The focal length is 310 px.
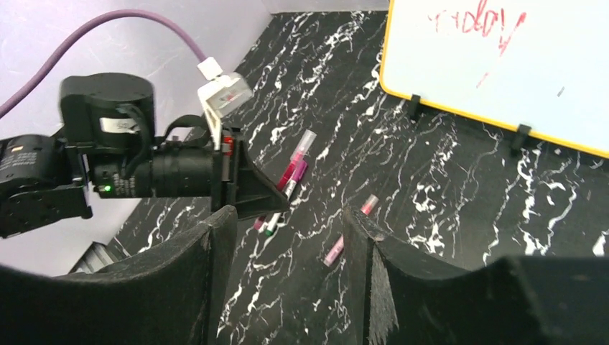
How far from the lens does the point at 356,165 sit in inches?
19.72

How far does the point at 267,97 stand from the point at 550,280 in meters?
0.69

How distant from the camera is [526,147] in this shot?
400 mm

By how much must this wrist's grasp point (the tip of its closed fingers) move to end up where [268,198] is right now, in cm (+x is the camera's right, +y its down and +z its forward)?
(-3.6, 0.9, 22.3)

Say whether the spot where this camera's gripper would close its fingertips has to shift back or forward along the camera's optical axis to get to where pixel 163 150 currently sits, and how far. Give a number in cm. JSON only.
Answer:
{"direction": "forward", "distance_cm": 16.2}

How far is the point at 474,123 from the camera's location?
448mm

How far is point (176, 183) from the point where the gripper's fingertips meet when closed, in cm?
20.4

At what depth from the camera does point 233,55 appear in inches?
31.78

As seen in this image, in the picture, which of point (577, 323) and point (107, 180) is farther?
point (107, 180)

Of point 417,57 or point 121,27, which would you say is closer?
point 417,57

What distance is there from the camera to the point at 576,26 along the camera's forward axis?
0.32 m

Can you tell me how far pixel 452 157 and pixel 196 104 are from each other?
0.61 meters

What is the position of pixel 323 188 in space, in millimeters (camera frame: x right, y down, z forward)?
(30, 21, 507)

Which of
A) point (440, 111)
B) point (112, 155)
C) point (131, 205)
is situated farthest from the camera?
point (131, 205)

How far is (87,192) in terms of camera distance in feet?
0.92

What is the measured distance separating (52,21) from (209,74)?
1.450 ft

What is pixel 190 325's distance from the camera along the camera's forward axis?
0.09 m

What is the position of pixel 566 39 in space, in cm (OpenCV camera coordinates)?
(28.0, -14.5, 32.9)

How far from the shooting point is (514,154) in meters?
0.40

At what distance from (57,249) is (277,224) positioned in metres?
0.51

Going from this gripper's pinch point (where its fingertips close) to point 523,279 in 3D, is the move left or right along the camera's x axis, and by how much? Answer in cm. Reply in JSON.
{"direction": "right", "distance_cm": 3.2}

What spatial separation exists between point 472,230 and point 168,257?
387 mm

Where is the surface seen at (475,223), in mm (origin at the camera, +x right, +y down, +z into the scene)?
(211, 59, 383)

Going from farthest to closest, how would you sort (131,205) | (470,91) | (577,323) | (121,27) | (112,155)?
(131,205) > (121,27) > (470,91) > (112,155) > (577,323)

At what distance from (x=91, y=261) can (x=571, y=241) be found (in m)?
0.84

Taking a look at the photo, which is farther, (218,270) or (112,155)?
(112,155)

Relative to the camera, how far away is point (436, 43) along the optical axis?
0.43m
